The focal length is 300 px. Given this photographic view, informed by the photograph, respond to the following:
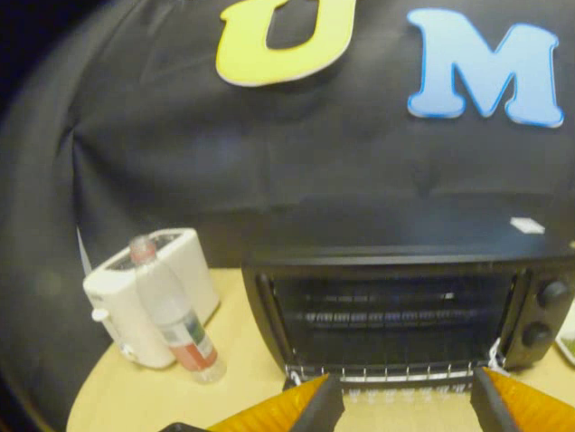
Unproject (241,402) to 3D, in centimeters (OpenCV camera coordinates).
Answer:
(-9.0, 26.8, 31.4)

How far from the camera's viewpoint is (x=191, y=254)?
0.506 metres

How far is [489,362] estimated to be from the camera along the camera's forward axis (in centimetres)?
23.2

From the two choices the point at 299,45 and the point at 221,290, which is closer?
the point at 299,45

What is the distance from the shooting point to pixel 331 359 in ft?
1.055

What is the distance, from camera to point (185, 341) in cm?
34.4

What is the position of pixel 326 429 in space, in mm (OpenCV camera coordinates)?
(7, 112, 102)

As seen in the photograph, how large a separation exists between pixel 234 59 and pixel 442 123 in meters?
0.481

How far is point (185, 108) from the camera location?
0.618 metres

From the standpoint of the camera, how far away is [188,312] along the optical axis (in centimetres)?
35.0

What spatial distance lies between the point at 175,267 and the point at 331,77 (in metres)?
0.479

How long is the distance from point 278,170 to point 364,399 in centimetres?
49.2

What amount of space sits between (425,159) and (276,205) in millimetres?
326

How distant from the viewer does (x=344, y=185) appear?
1.879 ft

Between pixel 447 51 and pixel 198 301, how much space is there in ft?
2.367

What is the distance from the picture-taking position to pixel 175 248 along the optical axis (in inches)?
18.58

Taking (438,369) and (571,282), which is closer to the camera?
(571,282)

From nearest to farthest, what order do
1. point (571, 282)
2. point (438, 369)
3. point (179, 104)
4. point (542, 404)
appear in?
point (542, 404)
point (571, 282)
point (438, 369)
point (179, 104)

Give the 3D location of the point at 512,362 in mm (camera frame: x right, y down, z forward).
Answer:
(253, 202, 224)

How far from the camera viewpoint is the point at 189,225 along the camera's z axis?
716mm

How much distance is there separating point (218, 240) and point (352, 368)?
49.4 centimetres

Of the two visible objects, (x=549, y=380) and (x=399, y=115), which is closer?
(x=549, y=380)

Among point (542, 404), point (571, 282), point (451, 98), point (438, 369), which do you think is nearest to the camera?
point (542, 404)
